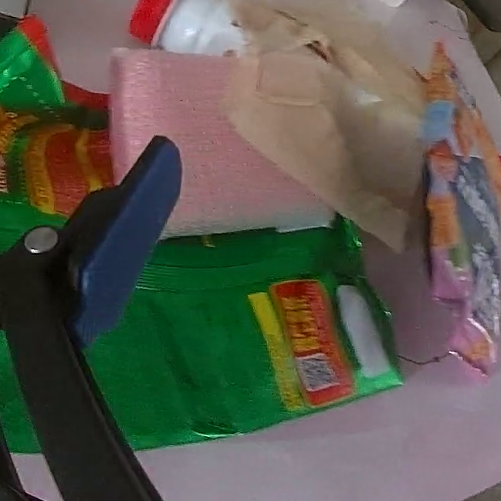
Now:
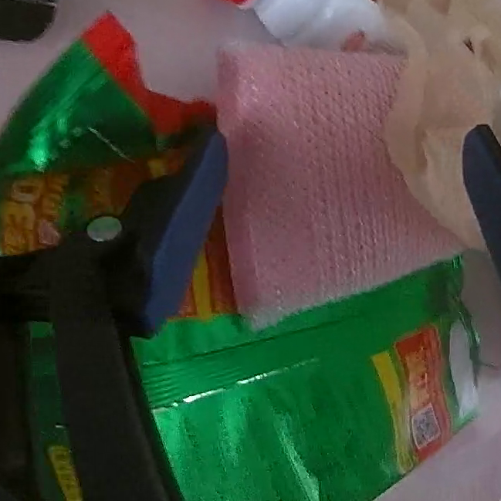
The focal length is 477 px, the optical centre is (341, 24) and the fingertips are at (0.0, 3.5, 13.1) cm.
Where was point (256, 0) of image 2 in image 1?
[158, 36]
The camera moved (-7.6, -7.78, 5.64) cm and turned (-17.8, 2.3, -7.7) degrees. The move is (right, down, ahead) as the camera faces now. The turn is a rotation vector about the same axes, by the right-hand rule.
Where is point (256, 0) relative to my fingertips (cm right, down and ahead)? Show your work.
Same point in image 1: (158, 36)
Lens distortion: small
With the camera's turn undone = (158, 36) rotated by (17.8, -2.3, 7.7) degrees = (136, -145)
Parallax in y = -145 - 0 = -145 px
Pixels from centre = -145 - 24 = -169 px
Depth = (focal length · move down - pixels from centre · move ahead) / parallax = (477 · (-7.78) - (-169) · 5.64) / (-145) = (-3711.06 - (-953.16)) / (-145) = -2757.9 / (-145) = 19.0 cm
Right of the camera = (x - centre x) · depth / focal length = (256 - 341) · 19.0 / 477 = -3.4 cm
Down from the camera = (y - centre y) · depth / focal length = (0 - 24) · 19.0 / 477 = -1.0 cm
From the fingertips = (right, down, depth) - fingertips = (-3.4, -1.0, 19.0) - (0.0, 3.5, 13.1) = (-3.4, -4.5, 5.9) cm
Would closing now pinch that exact spot? no
